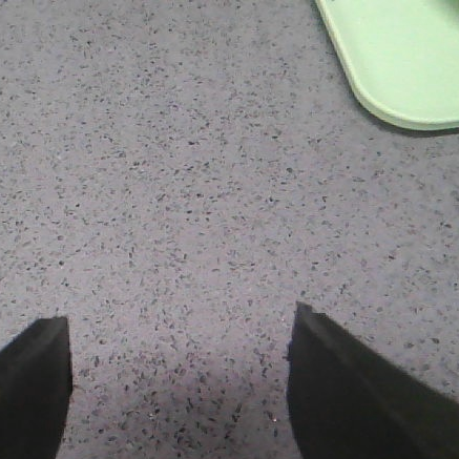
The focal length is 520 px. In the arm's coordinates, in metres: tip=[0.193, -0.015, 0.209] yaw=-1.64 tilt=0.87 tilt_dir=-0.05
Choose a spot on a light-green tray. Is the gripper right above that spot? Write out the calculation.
Light-green tray: pixel (425, 62)
Spot straight below the gripper: (169, 439)
Error right in the picture ≈ 0.142 m
Error up in the picture ≈ 0.206 m
Picture right, in the arm's axes = (cos(yaw), sin(yaw)) = (cos(-1.64), sin(-1.64)) = (-0.069, -0.998)
Picture up, in the arm's axes = (-sin(yaw), cos(yaw)) = (0.998, -0.069)
Move = error right × picture right + error up × picture up = 0.142 × (-0.069, -0.998) + 0.206 × (0.998, -0.069) = (0.196, -0.156) m
Target = tip + move = (0.193, -0.015) + (0.196, -0.156) = (0.389, -0.171) m
Distance to move = √(0.196² + (-0.156)²) = 0.251 m
Lined up (within 0.02 m)? 0.251 ≥ 0.02, so no
